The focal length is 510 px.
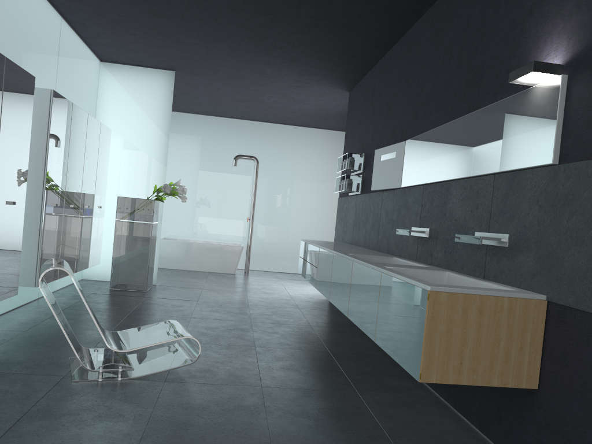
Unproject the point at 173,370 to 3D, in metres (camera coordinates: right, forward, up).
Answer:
(-1.06, 4.41, -1.18)

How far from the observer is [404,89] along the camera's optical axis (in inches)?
241

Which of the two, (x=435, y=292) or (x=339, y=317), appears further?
(x=339, y=317)

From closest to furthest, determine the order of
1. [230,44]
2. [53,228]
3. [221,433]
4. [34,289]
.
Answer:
[221,433], [53,228], [34,289], [230,44]

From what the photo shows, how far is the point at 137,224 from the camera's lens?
8201mm

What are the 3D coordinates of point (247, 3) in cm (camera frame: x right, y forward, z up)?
(-56, 584, 262)

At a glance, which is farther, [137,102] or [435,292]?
[137,102]

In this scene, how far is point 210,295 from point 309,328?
248 centimetres

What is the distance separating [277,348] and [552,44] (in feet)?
12.3

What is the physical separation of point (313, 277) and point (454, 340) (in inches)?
158

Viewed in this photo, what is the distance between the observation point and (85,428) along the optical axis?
313 centimetres

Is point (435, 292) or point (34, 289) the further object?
point (34, 289)

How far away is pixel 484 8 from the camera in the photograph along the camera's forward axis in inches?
166

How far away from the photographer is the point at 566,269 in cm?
286

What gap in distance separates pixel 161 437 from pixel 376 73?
6012 millimetres

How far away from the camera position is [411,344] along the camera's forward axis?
3103 mm

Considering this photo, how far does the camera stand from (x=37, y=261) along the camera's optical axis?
5.73 metres

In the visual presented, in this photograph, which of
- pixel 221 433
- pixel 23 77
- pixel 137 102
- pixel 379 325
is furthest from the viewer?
pixel 137 102

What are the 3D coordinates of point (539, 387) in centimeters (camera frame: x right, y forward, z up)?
(144, 304, -91)

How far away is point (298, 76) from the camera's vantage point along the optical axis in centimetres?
861

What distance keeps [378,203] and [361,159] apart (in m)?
1.30

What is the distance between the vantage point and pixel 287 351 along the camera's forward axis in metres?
5.41

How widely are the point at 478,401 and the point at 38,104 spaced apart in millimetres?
5313
